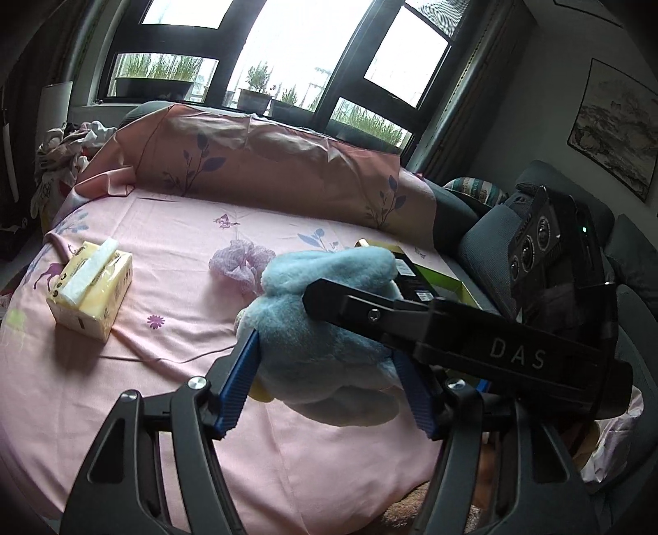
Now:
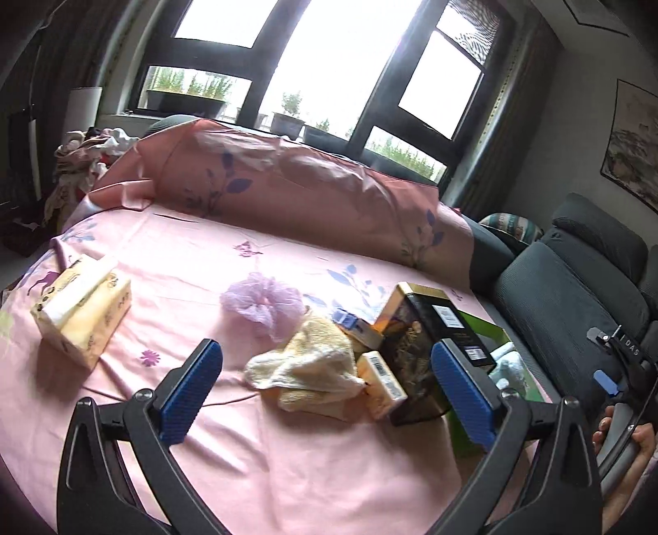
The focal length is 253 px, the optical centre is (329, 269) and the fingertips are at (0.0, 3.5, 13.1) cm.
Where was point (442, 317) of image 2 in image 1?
[397, 268]
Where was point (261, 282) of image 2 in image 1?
[242, 248]
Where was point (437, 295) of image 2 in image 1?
[395, 250]
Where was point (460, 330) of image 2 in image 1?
[412, 277]
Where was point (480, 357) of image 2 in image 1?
[430, 299]
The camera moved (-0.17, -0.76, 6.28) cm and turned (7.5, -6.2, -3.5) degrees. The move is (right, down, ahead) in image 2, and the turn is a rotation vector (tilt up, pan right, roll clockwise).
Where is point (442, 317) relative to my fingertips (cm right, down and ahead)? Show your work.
In image 1: (397, 268)
Lens distortion: too large to triangulate
Estimated depth ≈ 27.2 cm
Right of the camera ≈ 13.2 cm
Down from the camera ≈ 5.7 cm
From the fingertips = (right, down, depth) - fingertips = (13.2, 5.7, 27.2) - (0.0, 3.5, 13.1) = (13.2, 2.2, 14.1) cm
Between the fingers? no
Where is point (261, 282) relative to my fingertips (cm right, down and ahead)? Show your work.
In image 1: (242, 248)
Lens distortion: too large to triangulate
Estimated depth ≈ 33.2 cm
Right of the camera ≈ -9.2 cm
Down from the camera ≈ 1.7 cm
From the fingertips = (right, down, depth) - fingertips = (-9.2, 1.7, 33.2) - (0.0, 3.5, 13.1) = (-9.2, -1.8, 20.1) cm
Between the fingers? no
